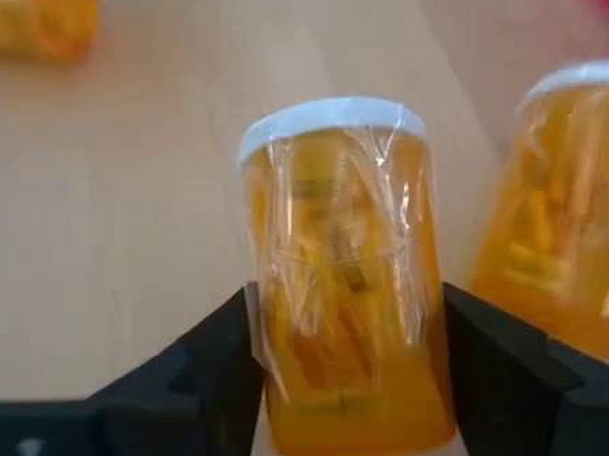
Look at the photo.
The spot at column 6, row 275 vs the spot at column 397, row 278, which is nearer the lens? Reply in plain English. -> Looking at the spot at column 6, row 275 and the spot at column 397, row 278, what sits nearer the lens is the spot at column 397, row 278.
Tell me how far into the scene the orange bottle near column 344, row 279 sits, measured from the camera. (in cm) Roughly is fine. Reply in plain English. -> The scene depth at the orange bottle near column 344, row 279 is 9 centimeters.
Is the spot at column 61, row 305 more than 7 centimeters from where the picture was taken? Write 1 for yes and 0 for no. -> 1
